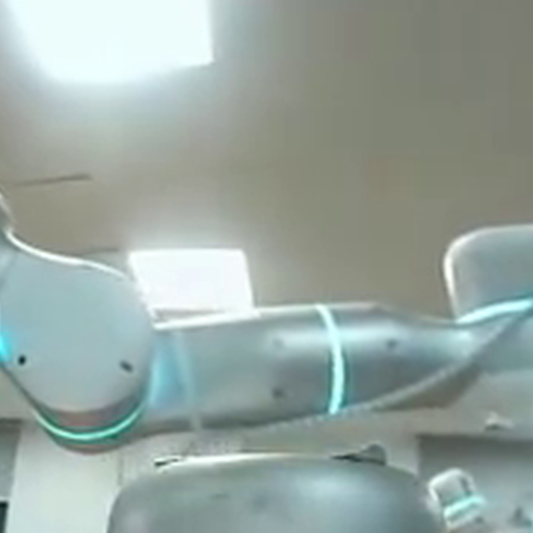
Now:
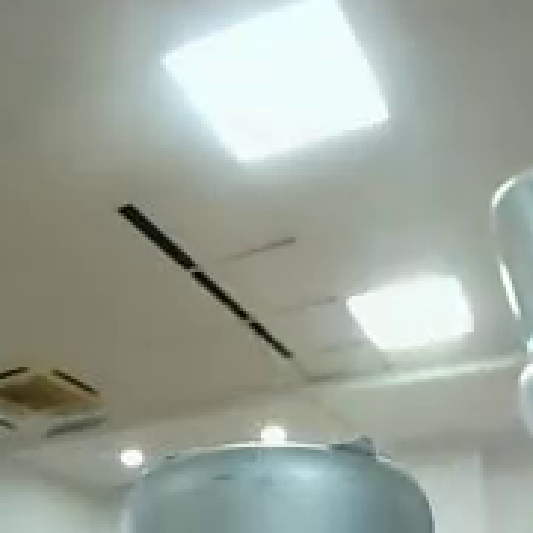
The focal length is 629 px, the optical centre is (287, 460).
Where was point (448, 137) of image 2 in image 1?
[270, 99]
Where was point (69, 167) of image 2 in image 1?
out of view
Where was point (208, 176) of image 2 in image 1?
[13, 90]
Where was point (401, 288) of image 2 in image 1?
[185, 252]
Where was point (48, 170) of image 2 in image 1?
out of view
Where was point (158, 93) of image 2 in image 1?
out of view
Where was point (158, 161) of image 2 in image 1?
out of view
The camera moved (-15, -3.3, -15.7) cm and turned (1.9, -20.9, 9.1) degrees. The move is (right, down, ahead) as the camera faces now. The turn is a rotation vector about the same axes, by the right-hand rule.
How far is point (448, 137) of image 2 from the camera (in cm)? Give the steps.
Match in image 1: (270, 99)
Lens distortion: too large to triangulate
Estimated depth ≈ 212.6 cm
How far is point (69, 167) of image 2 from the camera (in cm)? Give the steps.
Match in image 1: out of view, so can't triangulate
Estimated depth ≈ 220.2 cm
